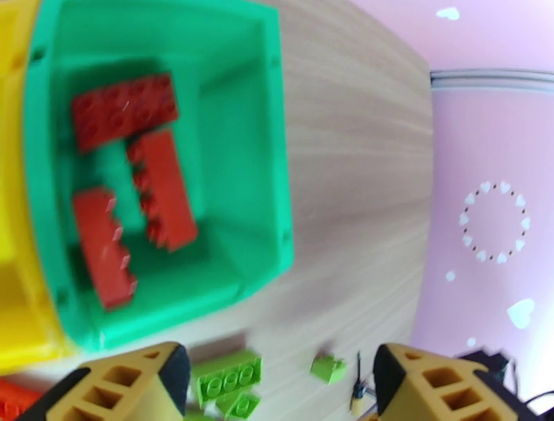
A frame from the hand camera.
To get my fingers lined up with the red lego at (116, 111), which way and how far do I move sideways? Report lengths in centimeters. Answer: 8.9 centimeters left, roughly.
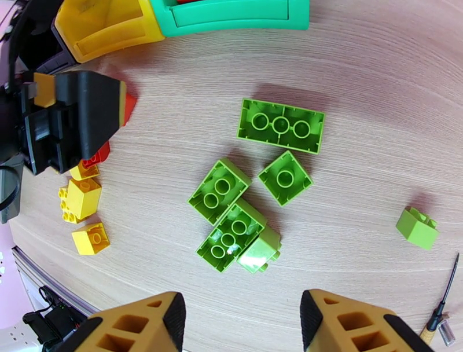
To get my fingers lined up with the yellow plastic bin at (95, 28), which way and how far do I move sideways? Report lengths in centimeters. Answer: 17.0 centimeters left, roughly.
